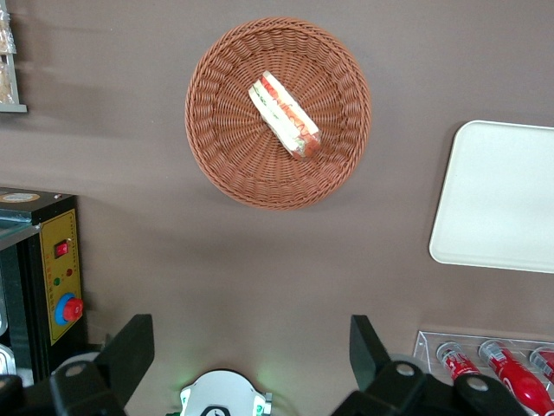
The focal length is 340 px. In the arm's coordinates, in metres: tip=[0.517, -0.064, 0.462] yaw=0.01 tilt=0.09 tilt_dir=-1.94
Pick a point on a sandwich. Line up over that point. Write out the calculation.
Sandwich: pixel (285, 115)
Spot straight below the gripper: (279, 178)
Error right in the picture: about 0.011 m
Error up in the picture: about 0.106 m
Picture right, in the arm's axes = (cos(yaw), sin(yaw)) = (cos(0.01), sin(0.01)) = (1.000, 0.010)
Picture up, in the arm's axes = (-sin(yaw), cos(yaw)) = (-0.010, 1.000)
Move = error right * picture right + error up * picture up = 0.011 * (1.000, 0.010) + 0.106 * (-0.010, 1.000) = (0.010, 0.106) m
New position = tip + move = (0.517, -0.064) + (0.010, 0.106) = (0.527, 0.042) m
Length of the move = sqrt(0.010^2 + 0.106^2) = 0.106 m
Lined up to begin with (within 0.02 m)? 0.106 >= 0.02, so no
